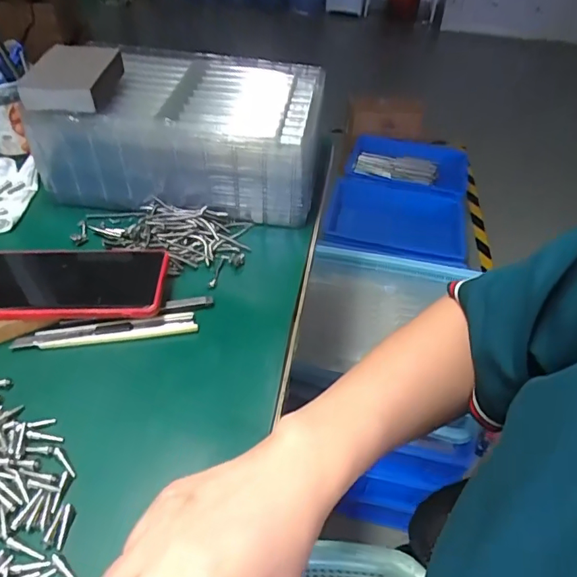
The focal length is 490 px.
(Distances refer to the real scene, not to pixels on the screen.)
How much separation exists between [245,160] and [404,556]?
0.356 m

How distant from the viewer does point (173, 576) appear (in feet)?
0.711

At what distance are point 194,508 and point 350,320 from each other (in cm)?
58.3

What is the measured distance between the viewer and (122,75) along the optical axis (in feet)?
1.627

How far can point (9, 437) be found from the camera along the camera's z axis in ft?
1.074

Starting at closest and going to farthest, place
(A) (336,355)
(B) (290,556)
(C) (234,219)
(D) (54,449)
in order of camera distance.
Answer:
(B) (290,556) → (D) (54,449) → (C) (234,219) → (A) (336,355)

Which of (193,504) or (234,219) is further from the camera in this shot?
(234,219)

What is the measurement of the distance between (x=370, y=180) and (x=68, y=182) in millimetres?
1184

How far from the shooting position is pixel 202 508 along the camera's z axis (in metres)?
0.238

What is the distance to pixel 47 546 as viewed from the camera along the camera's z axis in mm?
282

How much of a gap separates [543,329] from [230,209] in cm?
32.5

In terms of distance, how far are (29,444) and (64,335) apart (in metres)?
0.092

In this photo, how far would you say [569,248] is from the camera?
0.859ft

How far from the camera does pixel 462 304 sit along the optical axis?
0.345 m

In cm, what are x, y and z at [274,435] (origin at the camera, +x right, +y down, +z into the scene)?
(-0.8, 8.4, 28.0)

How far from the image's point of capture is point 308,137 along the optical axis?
0.480m

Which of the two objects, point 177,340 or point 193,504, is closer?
point 193,504

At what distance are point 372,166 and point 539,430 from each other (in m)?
1.576

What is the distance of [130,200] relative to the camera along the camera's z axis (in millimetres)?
506

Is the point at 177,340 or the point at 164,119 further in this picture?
the point at 164,119

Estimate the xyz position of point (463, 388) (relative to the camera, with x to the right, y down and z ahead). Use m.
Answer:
(0.114, 0.065, 0.321)

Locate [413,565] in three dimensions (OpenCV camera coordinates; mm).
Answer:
(92, 202, 359)

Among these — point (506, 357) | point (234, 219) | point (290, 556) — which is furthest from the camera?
point (234, 219)
